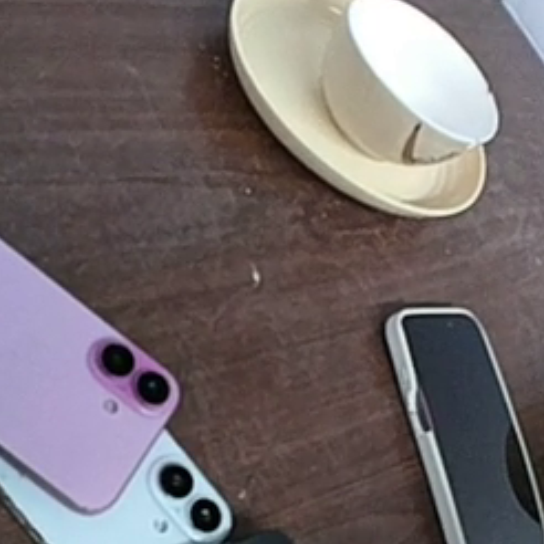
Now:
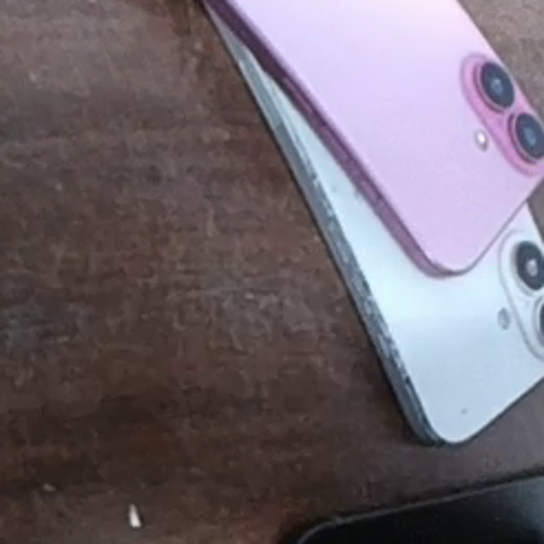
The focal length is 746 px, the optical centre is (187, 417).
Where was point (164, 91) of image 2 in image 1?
out of view
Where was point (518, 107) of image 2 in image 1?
[140, 368]
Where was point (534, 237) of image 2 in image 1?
[177, 457]
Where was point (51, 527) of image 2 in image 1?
out of view
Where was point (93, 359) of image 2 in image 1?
out of view
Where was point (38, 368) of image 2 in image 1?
out of view
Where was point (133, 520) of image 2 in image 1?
out of view
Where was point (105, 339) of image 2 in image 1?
out of view
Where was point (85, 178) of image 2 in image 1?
out of view
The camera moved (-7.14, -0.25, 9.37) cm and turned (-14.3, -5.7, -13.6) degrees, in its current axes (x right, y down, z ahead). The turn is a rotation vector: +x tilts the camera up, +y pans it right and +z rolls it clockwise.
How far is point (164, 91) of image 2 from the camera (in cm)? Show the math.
Match in image 1: out of view, so can't triangulate
Estimated depth ~ 16.3 cm
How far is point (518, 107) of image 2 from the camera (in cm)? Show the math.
Match in image 1: (140, 368)
Lens distortion: too large to triangulate
Estimated depth ~ 19.0 cm
